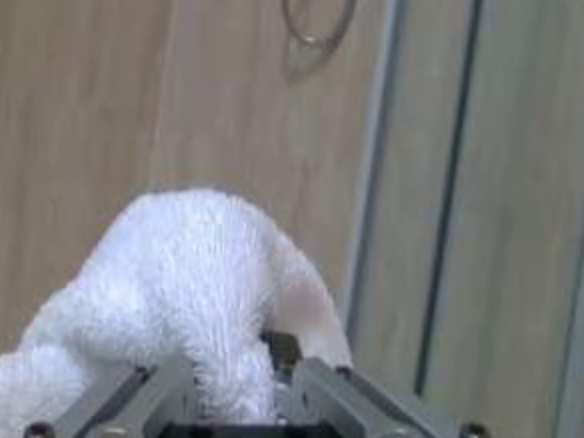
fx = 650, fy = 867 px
The additional distance from the camera to point (147, 47), beyond point (437, 39), is 316 millimetres.
The photo places point (51, 209) at a depth of 1195 millimetres.
Relative to the camera, the towel at (153, 289) sits at a depth of 177 millimetres.
From where the picture was taken, point (397, 11) is about 1038 millimetres away.
From the viewpoint of this photo, point (487, 61) is 920 millimetres away.
Looking at point (21, 185) and point (555, 273), what sits nearer the lens is point (555, 273).
